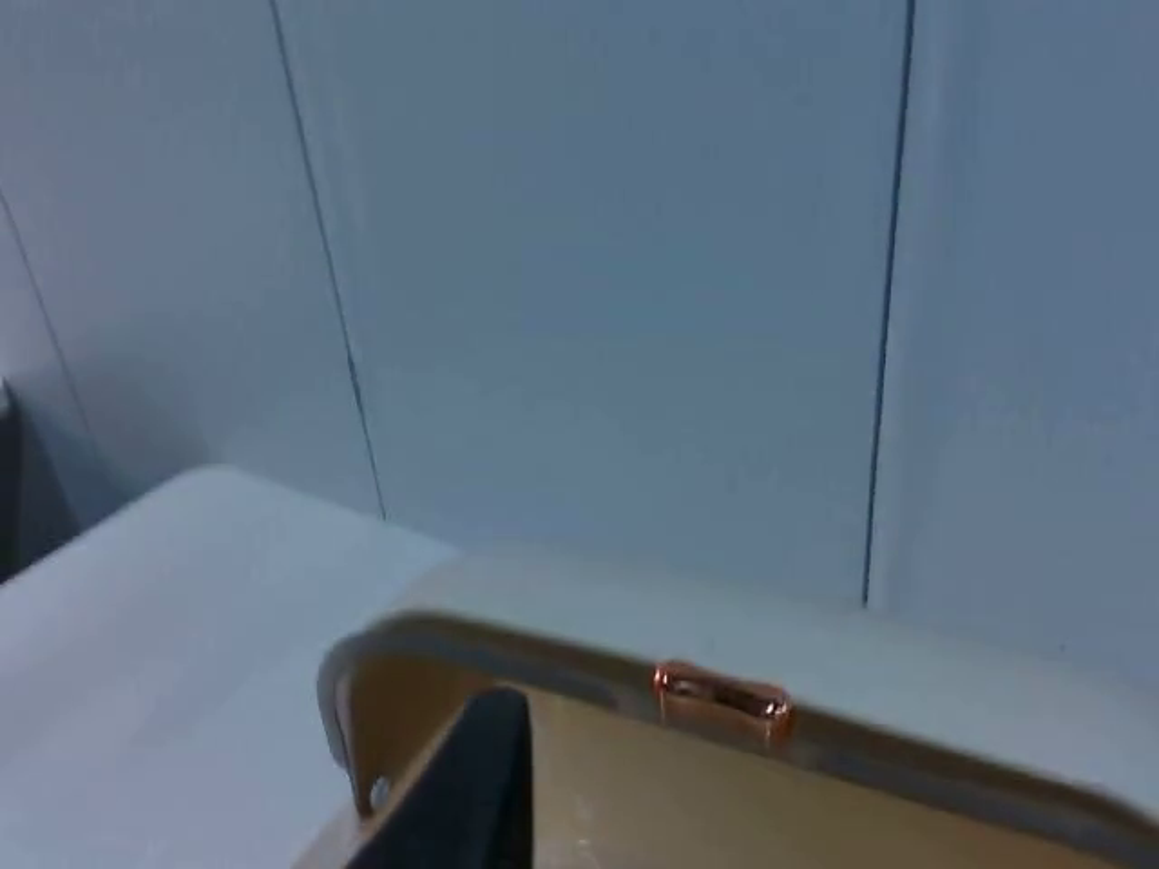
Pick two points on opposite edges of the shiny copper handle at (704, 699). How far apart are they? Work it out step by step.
Physical size: about 4.7 cm
Endpoints: (654, 687), (789, 721)
Apparent size = sqrt((789 - 654)^2 + (721 - 687)^2) = 139 px
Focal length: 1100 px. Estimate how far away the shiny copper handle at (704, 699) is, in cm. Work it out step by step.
Distance = focal length * physical size / apparent size = 1100 * 4.7 / 139 = 37.2 cm
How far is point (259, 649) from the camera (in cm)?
79.0
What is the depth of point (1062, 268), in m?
0.490
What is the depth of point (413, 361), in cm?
75.7
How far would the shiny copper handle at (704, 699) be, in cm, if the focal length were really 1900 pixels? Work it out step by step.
Distance = focal length * physical size / apparent size = 1900 * 4.7 / 139 = 64.2 cm
